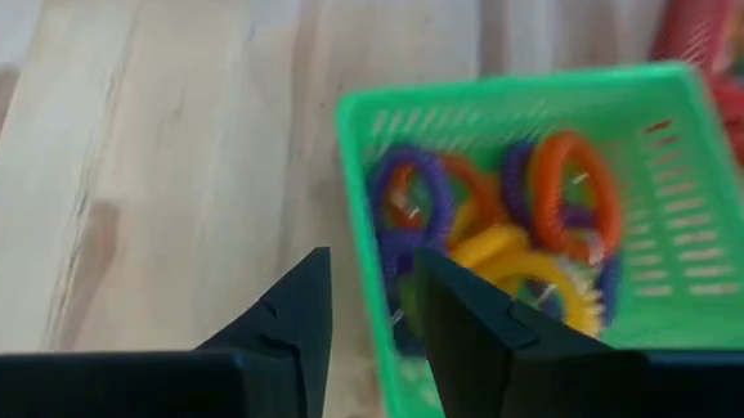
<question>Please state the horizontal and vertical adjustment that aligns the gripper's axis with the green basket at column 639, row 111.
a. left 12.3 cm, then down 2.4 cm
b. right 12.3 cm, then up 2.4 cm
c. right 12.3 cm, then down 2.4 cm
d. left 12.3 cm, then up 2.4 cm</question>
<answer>b</answer>
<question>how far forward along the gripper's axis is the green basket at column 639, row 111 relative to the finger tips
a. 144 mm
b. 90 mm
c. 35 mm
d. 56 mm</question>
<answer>b</answer>
